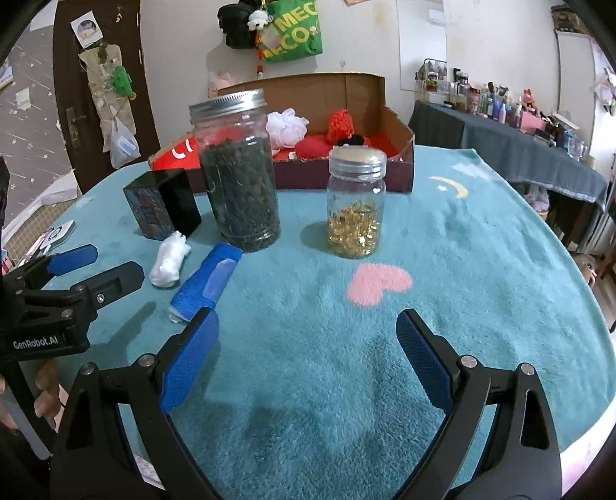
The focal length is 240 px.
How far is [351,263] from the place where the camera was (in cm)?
17.9

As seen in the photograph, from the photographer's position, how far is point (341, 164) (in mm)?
145

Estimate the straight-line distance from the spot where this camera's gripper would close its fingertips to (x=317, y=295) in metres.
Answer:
0.03

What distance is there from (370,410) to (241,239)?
157 millimetres

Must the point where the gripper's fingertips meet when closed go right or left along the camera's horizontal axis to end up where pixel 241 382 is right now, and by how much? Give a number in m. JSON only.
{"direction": "left", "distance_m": 0.037}

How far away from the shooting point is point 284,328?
13.9 cm

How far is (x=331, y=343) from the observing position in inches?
5.08

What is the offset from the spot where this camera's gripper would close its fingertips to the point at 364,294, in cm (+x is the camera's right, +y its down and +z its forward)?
(3.9, -0.3, 2.6)

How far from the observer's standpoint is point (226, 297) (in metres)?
0.16

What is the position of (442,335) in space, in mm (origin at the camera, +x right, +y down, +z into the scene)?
(85, 56, 122)

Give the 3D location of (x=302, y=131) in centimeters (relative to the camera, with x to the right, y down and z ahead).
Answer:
(-0.6, -20.2, 38.9)

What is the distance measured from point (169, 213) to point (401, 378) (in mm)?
224

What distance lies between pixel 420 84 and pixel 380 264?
1402mm

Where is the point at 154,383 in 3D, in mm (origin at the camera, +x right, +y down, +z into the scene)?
(-50, 45, 56)

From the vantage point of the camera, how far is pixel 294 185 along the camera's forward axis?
10.90 inches

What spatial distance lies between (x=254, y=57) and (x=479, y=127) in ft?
4.12

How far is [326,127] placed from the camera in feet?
1.49

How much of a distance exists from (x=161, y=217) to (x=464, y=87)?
1.35m

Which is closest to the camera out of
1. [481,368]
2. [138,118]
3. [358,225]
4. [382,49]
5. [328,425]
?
[481,368]

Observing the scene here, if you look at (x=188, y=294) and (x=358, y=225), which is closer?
(x=188, y=294)

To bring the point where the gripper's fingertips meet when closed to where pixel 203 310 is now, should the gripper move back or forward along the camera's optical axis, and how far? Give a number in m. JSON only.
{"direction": "back", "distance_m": 0.025}

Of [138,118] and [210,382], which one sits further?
[138,118]

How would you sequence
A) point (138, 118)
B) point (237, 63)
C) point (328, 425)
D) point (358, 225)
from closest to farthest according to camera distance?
1. point (328, 425)
2. point (358, 225)
3. point (237, 63)
4. point (138, 118)

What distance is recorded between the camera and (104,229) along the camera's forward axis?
26.1 cm

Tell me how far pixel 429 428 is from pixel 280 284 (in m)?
0.14

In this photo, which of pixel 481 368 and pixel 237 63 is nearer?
pixel 481 368

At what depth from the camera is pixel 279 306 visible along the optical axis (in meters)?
0.15
